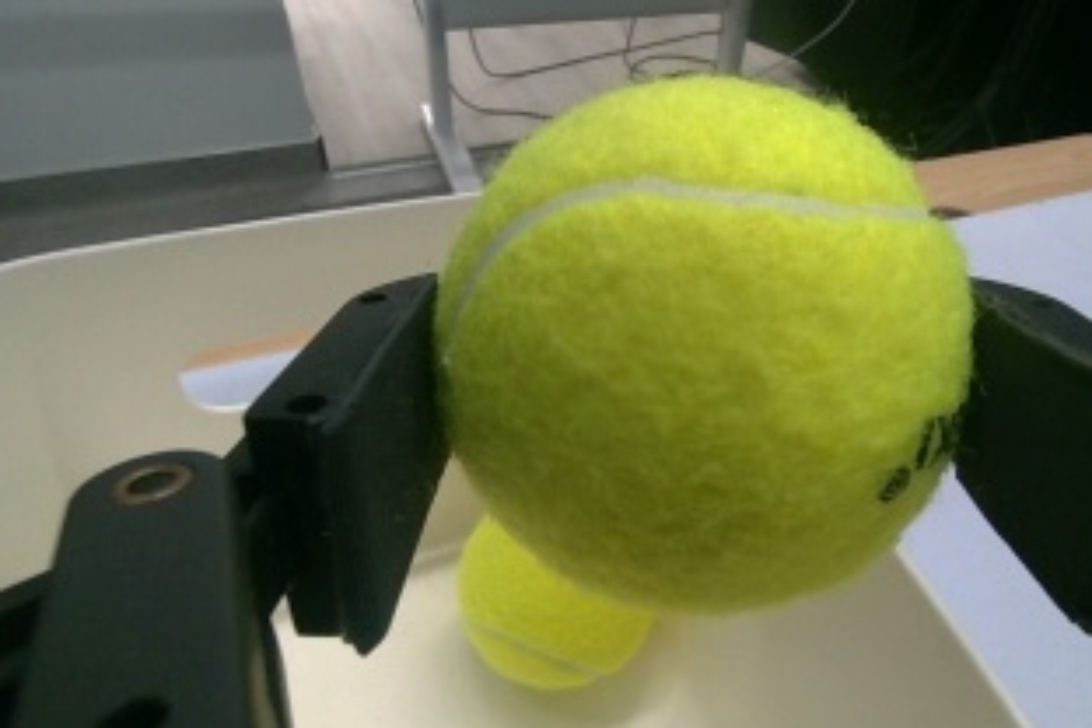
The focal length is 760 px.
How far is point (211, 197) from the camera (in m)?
1.582
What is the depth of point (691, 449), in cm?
8.3
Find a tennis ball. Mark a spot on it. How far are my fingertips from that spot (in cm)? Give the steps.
Where the fingertips would meet: at (680, 362), depth ≈ 10.8 cm
Tennis ball: at (708, 334), depth ≈ 8.0 cm
Ahead = object depth − fingertip depth = 8.0 − 10.8 = -2.8 cm
Right of the fingertips ≈ 0.2 cm
Down from the fingertips ≈ -0.2 cm
Straight-line distance = √(ahead² + right² + down²) = √((-2.8)² + 0.2² + (-0.2)²) = 2.8 cm
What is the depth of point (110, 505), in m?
0.068
